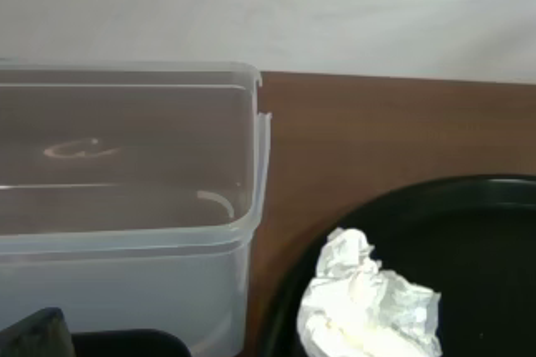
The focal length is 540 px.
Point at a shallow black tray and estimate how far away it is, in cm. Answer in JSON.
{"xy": [533, 249], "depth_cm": 38.0}
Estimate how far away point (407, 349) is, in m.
0.29
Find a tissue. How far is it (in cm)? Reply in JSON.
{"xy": [367, 314], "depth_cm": 28.6}
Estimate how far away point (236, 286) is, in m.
0.25
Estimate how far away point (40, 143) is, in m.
0.38
